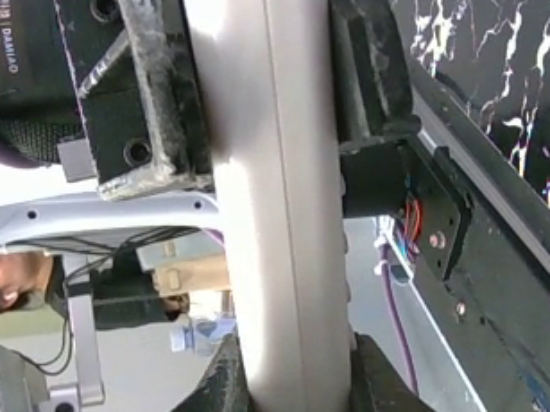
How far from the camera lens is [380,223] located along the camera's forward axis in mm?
654

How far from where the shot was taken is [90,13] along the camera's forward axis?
0.492 ft

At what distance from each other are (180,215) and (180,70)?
41.8 cm

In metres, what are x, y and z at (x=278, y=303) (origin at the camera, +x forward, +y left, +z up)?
(0.095, -0.001, -0.013)

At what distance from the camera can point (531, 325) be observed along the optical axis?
42.7 cm

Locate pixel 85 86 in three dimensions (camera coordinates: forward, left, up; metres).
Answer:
(0.147, 0.038, 0.024)

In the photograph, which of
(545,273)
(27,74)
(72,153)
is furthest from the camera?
(545,273)

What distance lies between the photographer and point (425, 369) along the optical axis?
1.905 ft

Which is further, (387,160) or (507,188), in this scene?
(387,160)

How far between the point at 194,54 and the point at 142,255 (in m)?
1.017

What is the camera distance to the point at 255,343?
0.329 ft

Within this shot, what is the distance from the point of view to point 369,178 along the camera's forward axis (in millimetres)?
555

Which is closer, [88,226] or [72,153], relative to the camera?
[72,153]

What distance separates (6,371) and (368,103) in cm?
75.0

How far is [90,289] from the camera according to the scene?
91.0 centimetres

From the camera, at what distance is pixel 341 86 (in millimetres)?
85

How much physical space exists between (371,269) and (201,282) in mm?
508

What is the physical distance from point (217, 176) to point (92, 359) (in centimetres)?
85.3

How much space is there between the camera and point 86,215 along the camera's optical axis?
47.0cm

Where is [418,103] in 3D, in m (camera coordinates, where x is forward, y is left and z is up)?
(0.570, -0.116, 0.083)

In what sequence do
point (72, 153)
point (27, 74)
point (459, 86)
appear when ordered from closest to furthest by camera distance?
point (72, 153) → point (27, 74) → point (459, 86)

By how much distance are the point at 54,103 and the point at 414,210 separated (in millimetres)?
385

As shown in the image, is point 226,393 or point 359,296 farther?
point 359,296
